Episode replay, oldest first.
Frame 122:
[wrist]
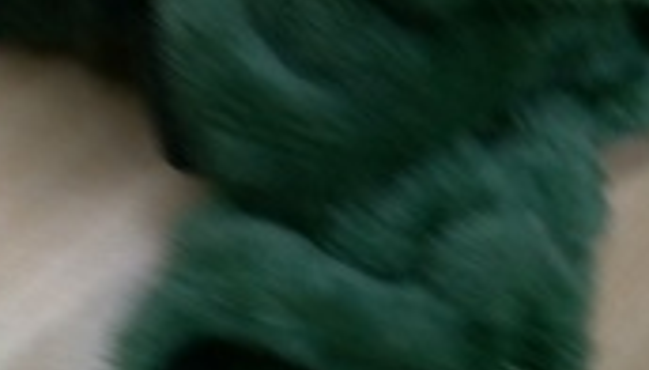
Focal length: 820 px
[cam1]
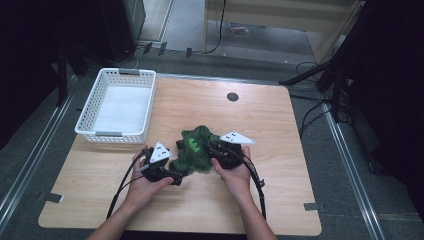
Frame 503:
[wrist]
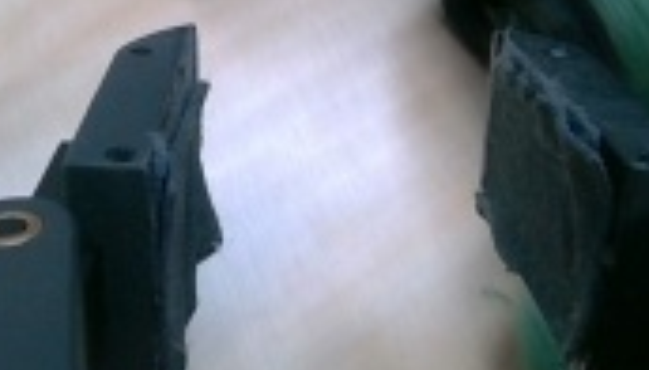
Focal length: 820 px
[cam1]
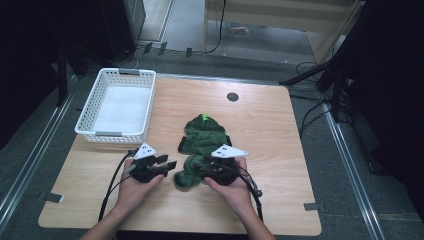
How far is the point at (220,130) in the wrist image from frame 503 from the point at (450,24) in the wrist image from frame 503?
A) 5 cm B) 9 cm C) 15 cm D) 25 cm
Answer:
A
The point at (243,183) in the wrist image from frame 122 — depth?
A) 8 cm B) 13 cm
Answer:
B
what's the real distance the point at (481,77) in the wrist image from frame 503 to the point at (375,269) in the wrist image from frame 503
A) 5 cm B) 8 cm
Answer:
A
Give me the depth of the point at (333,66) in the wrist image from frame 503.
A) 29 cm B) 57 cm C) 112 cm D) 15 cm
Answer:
D
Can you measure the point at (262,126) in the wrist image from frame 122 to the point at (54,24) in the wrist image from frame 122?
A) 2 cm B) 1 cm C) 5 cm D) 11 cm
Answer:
C
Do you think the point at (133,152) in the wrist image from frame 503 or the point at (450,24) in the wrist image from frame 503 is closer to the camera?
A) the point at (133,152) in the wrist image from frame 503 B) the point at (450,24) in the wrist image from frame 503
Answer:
A
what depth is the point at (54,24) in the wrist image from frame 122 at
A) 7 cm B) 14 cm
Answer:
B
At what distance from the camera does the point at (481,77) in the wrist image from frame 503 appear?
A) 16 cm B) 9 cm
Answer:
A
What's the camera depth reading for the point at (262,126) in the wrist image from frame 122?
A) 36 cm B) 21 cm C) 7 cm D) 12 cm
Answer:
D
